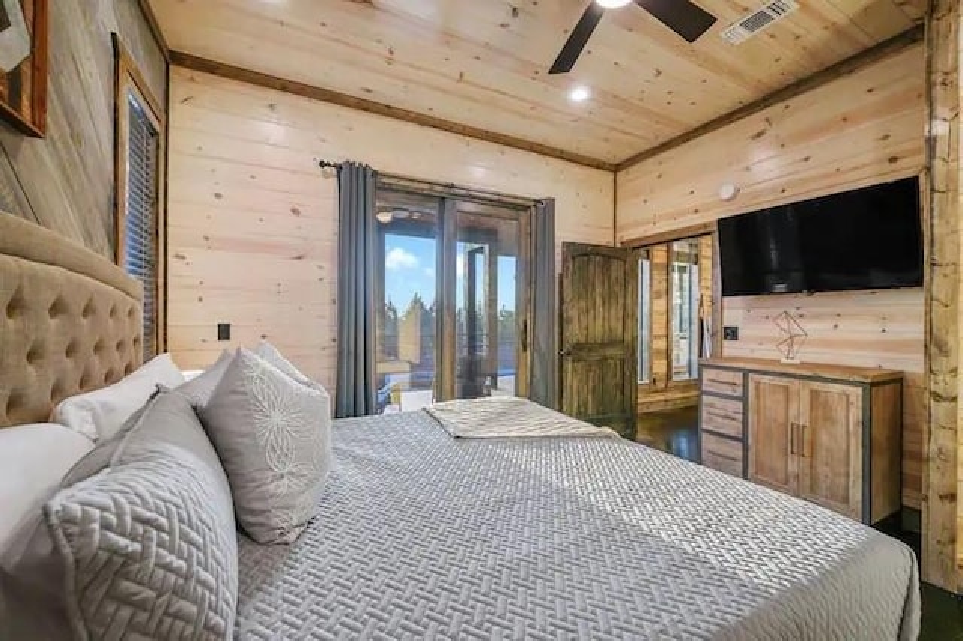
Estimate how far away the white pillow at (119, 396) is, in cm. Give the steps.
Endpoints: (52, 421), (175, 363)
True size: about 36.4 cm
Apparent size = sqrt((175 - 52)^2 + (421 - 363)^2) = 136 px
Focal length: about 440 px
Distance from the camera = focal length * true size / apparent size = 440 * 36.4 / 136 = 117.8 cm
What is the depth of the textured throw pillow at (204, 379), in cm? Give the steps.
Endpoints: (179, 392), (235, 349)
True size: about 20.6 cm
Apparent size = sqrt((235 - 179)^2 + (392 - 349)^2) = 71 px
Distance from the camera = focal length * true size / apparent size = 440 * 20.6 / 71 = 127.7 cm
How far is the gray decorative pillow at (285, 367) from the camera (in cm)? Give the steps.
Endpoints: (260, 340), (326, 395)
True size: about 33.4 cm
Apparent size = sqrt((326 - 260)^2 + (395 - 340)^2) = 86 px
Distance from the camera = focal length * true size / apparent size = 440 * 33.4 / 86 = 170.9 cm
